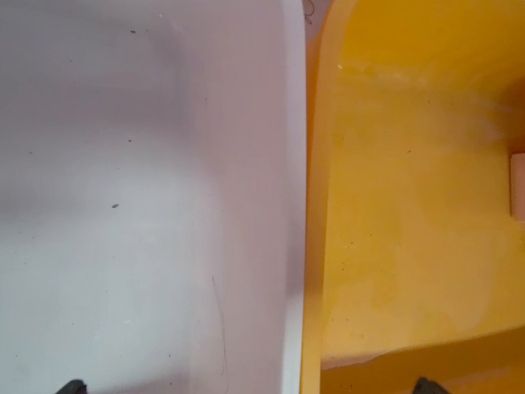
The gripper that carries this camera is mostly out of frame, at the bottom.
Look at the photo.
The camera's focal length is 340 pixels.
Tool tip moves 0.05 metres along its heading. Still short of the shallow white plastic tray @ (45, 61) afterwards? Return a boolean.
True
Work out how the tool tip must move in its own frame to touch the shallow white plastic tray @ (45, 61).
0.089 metres to the left, 0.073 metres up, 0.091 metres forward.
